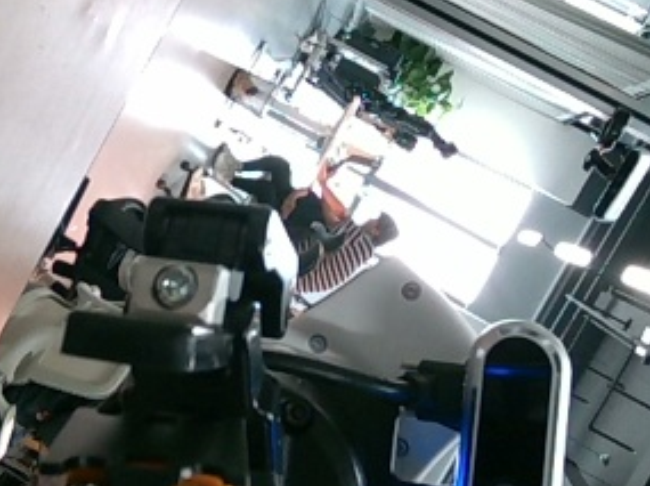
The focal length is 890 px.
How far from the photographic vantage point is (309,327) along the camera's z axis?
35.6cm

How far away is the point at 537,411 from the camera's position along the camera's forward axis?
1.021 ft

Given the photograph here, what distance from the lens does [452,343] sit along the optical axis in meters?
0.361

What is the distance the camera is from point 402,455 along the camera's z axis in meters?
0.329

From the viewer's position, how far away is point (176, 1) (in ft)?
4.824

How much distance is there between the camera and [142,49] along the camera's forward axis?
1.439 m

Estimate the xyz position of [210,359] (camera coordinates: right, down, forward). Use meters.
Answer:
(-0.019, 0.019, 0.144)

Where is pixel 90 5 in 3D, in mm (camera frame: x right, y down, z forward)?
(-313, -316, 1134)

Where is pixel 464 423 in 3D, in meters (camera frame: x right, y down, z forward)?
(0.047, 0.062, 0.317)

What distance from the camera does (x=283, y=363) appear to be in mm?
324

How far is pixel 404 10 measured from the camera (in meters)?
1.405

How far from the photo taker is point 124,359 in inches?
5.51
